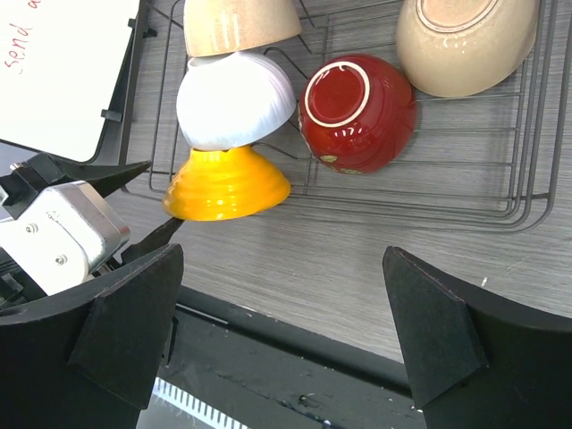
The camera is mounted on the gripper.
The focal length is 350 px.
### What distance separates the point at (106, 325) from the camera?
8.8 cm

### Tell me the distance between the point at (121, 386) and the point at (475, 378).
9.1 cm

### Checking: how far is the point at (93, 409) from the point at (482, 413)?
9.1 cm

